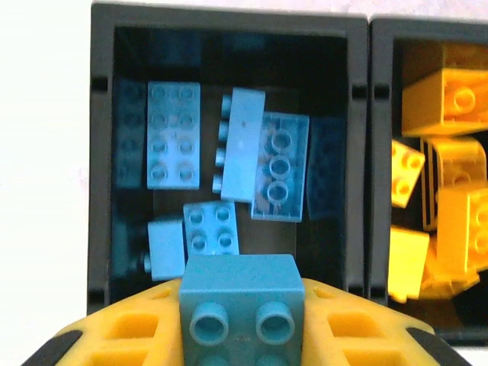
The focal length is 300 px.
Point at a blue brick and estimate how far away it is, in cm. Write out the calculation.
Location: (240, 290)
Edges: (180, 309), (303, 309)
Apparent size = 303 - 180 = 123 px
True size ≈ 2.9 cm
Distance from the camera = focal length * true size / apparent size = 300 * 2.9 / 123 = 7.1 cm
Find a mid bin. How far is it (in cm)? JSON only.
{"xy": [378, 175], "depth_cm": 13.1}
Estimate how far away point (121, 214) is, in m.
0.138
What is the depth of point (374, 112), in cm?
13.1
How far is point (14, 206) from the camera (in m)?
0.197
